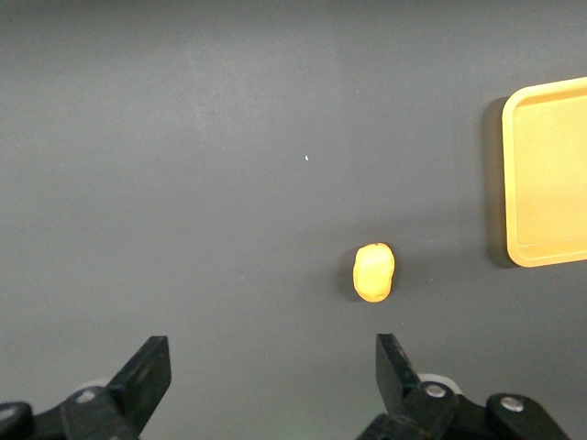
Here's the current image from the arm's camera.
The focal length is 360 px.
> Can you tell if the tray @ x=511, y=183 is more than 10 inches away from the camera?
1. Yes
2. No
1.
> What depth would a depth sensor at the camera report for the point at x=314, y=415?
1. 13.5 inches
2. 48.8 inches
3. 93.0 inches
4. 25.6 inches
4.
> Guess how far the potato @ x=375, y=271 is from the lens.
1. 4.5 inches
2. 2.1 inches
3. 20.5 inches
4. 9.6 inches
3.
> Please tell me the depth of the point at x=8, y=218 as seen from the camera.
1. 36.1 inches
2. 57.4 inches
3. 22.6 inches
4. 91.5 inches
3.
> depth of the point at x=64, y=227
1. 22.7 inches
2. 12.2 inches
1.
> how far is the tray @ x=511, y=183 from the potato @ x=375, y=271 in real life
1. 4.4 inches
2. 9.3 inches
2.
